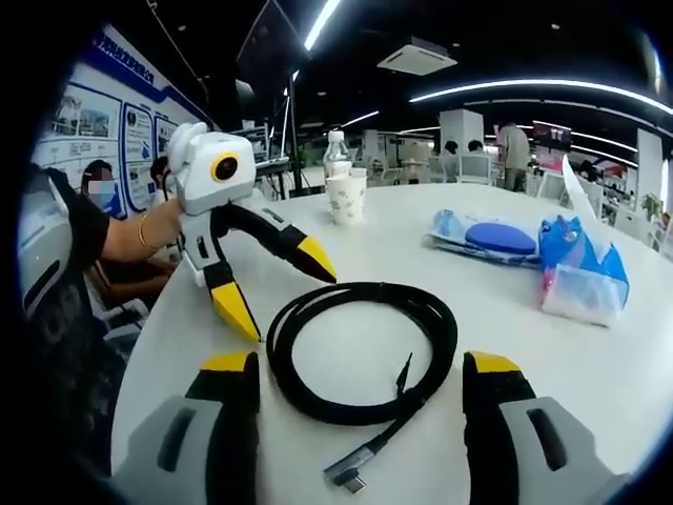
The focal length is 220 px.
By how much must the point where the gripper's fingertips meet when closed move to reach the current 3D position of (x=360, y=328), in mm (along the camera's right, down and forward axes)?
(-6, -2, 40)

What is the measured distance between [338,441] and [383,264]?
0.203m

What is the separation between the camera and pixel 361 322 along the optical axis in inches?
6.87

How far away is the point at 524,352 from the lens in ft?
0.389

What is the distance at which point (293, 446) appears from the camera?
0.271ft

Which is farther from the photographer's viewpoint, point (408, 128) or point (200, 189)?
point (408, 128)

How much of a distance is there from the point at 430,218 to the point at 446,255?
181 millimetres

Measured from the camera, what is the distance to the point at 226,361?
0.087 meters

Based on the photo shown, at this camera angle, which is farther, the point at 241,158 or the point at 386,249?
the point at 386,249

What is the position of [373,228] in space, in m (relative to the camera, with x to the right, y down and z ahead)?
(0.035, -0.054, 0.388)

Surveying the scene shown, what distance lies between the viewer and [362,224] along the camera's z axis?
1.368 feet

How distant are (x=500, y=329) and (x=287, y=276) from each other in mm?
224

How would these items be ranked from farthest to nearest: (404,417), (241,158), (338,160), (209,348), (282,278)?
(338,160)
(282,278)
(241,158)
(209,348)
(404,417)

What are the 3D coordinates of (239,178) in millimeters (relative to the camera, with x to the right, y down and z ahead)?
(-107, -77, 181)

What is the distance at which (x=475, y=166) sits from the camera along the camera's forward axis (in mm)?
2187

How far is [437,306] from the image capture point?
0.160 m

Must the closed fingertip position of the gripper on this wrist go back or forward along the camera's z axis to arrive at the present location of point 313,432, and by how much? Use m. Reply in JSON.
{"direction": "back", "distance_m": 0.036}

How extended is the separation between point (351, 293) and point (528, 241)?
262 millimetres

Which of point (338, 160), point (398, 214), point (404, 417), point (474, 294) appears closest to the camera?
point (404, 417)

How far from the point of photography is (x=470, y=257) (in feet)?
0.870

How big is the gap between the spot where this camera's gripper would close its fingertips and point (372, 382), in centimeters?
2.0

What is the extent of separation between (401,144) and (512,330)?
210.39 inches

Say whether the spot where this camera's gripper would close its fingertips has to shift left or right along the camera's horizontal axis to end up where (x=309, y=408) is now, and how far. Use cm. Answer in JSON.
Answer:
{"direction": "left", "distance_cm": 3.6}

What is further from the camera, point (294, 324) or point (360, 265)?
point (360, 265)

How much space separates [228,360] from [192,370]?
7.8 centimetres

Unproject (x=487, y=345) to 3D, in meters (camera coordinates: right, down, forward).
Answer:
(0.098, 0.063, 0.135)

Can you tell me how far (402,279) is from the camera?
0.231 metres
